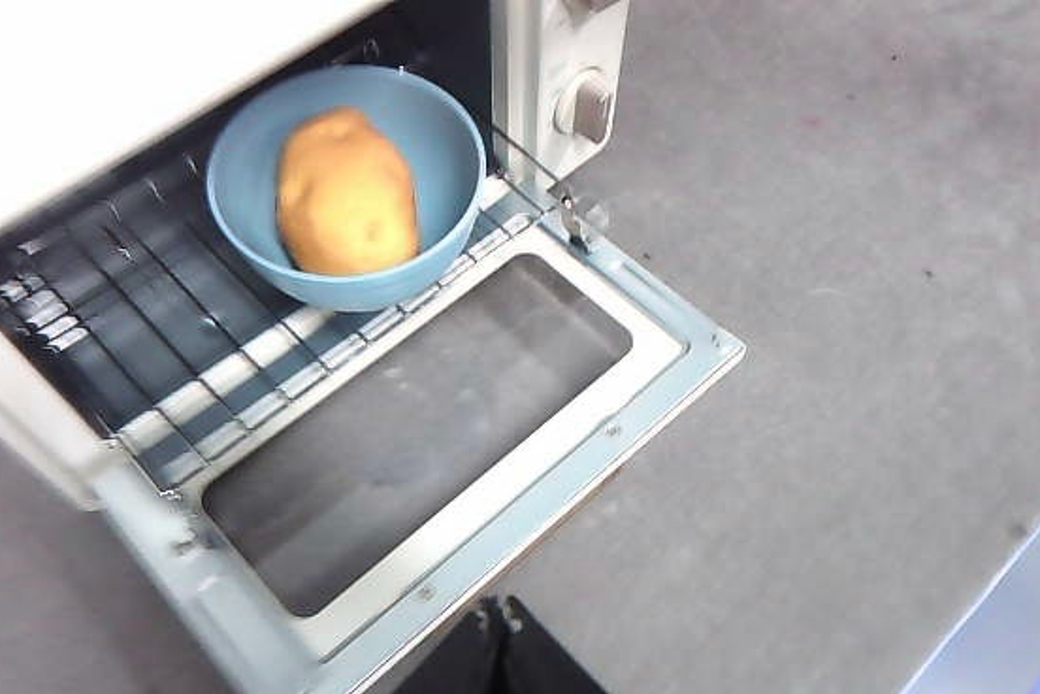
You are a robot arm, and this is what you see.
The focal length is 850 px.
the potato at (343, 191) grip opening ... 64 millimetres.
